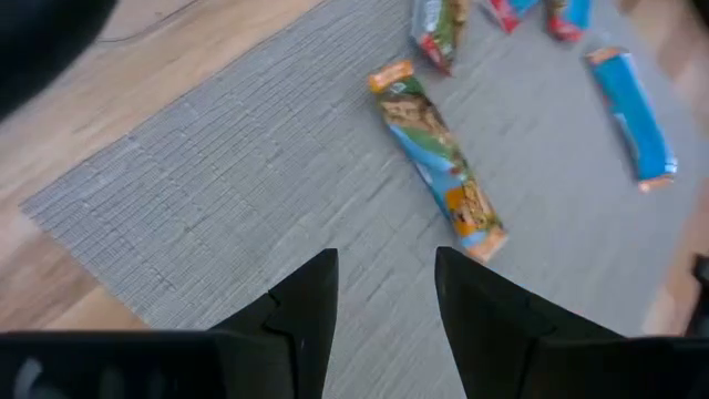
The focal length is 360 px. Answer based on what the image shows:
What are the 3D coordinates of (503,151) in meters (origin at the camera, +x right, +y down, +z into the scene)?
(0.113, -0.040, 0.278)

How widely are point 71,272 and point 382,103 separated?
0.605 ft

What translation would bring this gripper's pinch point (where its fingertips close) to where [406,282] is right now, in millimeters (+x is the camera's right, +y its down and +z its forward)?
(20, 31, 116)

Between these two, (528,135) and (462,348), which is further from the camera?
(528,135)

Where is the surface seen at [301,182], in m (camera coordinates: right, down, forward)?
(-0.032, -0.012, 0.210)

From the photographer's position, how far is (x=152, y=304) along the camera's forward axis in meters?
0.170

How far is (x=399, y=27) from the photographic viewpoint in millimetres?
257

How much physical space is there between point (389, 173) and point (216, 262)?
117mm

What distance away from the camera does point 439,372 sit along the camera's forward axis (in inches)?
8.87

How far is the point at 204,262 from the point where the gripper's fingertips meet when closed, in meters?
0.115

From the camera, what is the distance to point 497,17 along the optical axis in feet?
0.952

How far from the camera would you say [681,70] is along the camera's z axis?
1.366 ft

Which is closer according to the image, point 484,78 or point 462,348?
point 462,348

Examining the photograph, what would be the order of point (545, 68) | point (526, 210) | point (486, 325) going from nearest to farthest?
point (486, 325) → point (526, 210) → point (545, 68)

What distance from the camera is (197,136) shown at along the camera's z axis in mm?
191

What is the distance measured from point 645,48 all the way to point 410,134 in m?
0.352

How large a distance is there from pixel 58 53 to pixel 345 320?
0.198 meters

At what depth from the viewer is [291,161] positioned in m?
0.209

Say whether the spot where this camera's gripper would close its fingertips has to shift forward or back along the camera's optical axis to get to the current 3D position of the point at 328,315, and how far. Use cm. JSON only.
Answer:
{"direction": "back", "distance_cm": 2.2}

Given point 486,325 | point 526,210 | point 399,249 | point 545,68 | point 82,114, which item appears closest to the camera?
point 486,325

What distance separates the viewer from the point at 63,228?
161 millimetres

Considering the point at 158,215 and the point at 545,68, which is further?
the point at 545,68

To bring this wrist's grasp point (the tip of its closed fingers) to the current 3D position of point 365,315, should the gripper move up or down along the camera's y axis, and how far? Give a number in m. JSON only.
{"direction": "down", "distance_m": 0.047}

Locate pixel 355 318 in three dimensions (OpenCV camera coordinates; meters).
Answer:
(-0.001, 0.067, 0.209)

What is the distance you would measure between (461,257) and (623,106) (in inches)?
12.95

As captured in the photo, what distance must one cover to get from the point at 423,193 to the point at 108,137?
182mm

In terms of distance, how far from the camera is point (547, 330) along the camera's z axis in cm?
6.0
